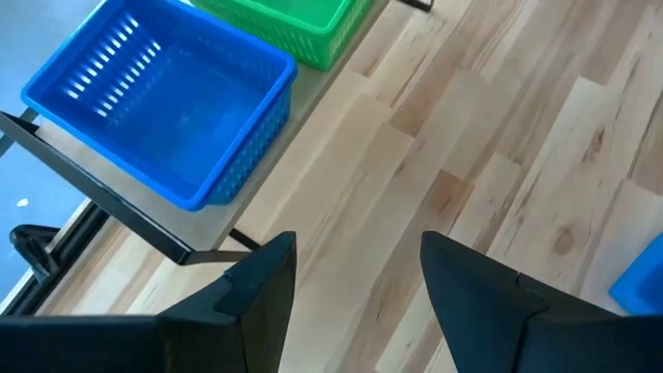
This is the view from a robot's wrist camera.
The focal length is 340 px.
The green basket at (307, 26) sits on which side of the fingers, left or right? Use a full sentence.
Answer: Relative to the gripper, the green basket at (307, 26) is on the left.
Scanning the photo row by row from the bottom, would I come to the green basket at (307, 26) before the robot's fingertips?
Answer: No.
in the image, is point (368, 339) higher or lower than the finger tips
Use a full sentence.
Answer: In the image, point (368, 339) appears lower than the finger tips.
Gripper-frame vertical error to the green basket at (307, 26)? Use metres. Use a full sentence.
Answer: The up/down offset of the green basket at (307, 26) from the tool axis, in the gripper's own frame, is 0.081 meters up.
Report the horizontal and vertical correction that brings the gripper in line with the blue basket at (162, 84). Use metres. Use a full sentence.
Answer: Getting the TCP in line with the blue basket at (162, 84) takes 0.152 meters left and 0.043 meters up.
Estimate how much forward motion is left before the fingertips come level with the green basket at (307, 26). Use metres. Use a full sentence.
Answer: Along the gripper's pointing direction, the green basket at (307, 26) lies ahead of the fingertips by 0.142 meters.
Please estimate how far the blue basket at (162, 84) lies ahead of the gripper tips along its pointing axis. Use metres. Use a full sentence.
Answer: Projected onto the approach axis, the distance from the fingertips to the blue basket at (162, 84) comes to 0.190 meters.
